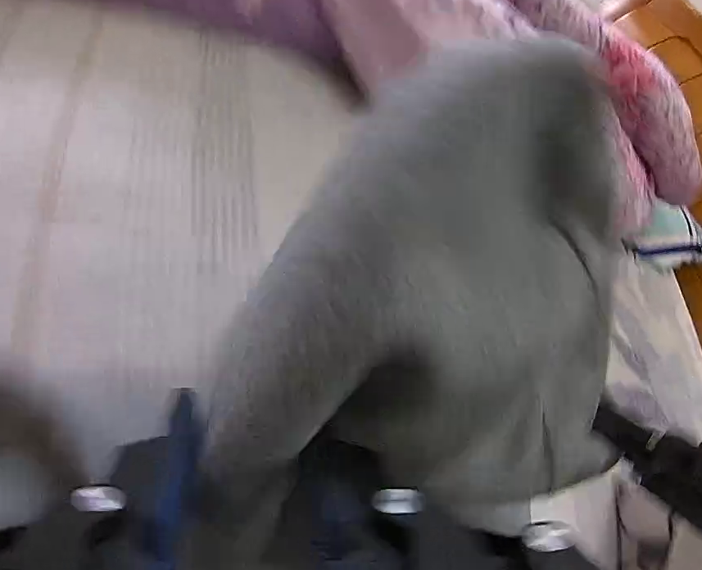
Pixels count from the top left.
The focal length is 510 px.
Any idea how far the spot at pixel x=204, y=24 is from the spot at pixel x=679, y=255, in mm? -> It comes to 1132mm.
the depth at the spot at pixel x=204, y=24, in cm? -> Roughly 42cm.
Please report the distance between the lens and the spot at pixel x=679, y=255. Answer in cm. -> Close to 102cm.
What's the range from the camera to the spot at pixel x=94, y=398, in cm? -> 22cm, roughly.
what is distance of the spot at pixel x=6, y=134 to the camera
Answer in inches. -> Estimated at 10in.
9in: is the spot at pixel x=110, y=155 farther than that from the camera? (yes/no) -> Yes
